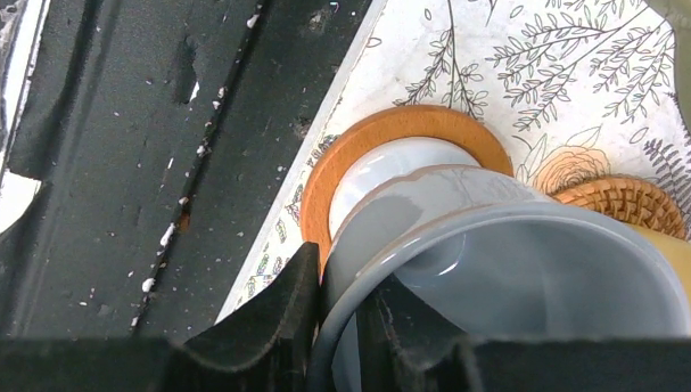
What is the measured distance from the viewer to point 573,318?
0.149m

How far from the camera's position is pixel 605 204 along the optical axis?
219mm

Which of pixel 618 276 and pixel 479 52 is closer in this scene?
pixel 618 276

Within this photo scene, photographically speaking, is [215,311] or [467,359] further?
[215,311]

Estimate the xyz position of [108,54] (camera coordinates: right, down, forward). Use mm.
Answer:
(-77, -46, 158)

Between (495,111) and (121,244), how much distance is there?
15.6 cm

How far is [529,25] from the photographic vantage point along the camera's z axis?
0.595ft

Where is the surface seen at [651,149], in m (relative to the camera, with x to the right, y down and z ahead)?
(0.135, -0.020, 0.217)

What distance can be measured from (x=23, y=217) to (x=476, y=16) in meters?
0.179

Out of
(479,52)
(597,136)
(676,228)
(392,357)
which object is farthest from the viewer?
(676,228)

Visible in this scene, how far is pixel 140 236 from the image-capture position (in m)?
0.190

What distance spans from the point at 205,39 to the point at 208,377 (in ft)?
0.470

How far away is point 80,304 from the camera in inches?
7.79

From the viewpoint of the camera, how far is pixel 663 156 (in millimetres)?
220

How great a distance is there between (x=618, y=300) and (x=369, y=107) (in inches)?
4.06

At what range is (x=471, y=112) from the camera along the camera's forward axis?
19.3 centimetres

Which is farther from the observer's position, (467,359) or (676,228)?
(676,228)

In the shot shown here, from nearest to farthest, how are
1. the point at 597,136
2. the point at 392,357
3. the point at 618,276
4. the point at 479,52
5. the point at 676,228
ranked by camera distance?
the point at 392,357 → the point at 618,276 → the point at 479,52 → the point at 597,136 → the point at 676,228

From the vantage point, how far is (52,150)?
168 mm

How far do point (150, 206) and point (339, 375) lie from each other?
0.109 meters

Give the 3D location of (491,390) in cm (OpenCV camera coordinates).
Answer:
(0.9, 1.2, 3.2)

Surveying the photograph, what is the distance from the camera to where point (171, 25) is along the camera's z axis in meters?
0.158

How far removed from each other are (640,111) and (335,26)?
0.443ft
